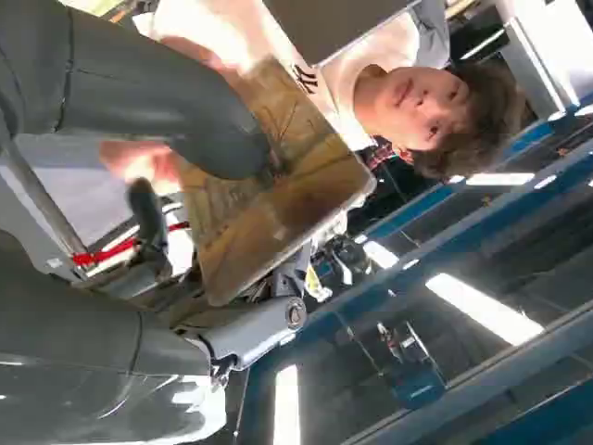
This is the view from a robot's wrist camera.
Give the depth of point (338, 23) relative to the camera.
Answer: I'd say 0.28 metres.
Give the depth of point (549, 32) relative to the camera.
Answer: I'd say 4.90 metres.
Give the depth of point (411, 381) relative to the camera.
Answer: I'd say 1.84 metres.
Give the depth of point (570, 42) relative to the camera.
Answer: I'd say 4.91 metres.
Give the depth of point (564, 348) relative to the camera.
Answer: I'd say 1.93 metres.
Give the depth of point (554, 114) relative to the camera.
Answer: I'd say 5.20 metres.
